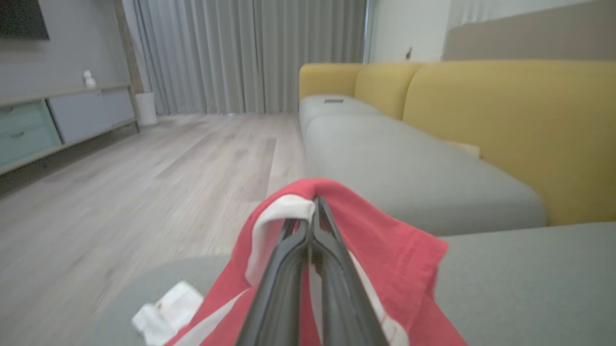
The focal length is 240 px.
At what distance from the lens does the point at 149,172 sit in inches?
61.18

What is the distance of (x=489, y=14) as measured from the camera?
4.684 feet

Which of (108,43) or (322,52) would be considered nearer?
(108,43)

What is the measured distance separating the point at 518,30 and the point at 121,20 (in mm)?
3408

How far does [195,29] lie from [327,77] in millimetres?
1929

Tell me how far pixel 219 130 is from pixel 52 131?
1.344 meters

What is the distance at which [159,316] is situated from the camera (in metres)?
0.253

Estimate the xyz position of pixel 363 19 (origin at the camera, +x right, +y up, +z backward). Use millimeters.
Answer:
(746, 2226, -3124)

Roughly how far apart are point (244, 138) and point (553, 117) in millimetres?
2141

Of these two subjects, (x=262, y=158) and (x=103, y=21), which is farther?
(x=103, y=21)

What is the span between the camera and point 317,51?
3258 mm

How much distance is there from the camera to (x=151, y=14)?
2.896 metres

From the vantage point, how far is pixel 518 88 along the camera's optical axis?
0.733 metres

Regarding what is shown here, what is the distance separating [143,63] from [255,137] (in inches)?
84.57

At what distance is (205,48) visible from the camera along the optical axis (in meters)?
3.125

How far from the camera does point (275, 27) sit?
3090mm

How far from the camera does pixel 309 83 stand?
2.656 meters

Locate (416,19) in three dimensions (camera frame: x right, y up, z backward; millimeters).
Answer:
(890, 1357, -1889)

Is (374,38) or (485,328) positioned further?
(374,38)

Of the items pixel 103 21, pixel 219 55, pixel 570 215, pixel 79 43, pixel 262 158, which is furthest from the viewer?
pixel 219 55

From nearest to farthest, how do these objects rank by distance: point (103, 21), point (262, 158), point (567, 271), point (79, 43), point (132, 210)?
point (567, 271) < point (132, 210) < point (262, 158) < point (79, 43) < point (103, 21)

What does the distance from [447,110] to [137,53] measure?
3615 mm

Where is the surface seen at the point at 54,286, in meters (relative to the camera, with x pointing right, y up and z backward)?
(-0.841, -0.342, -0.730)
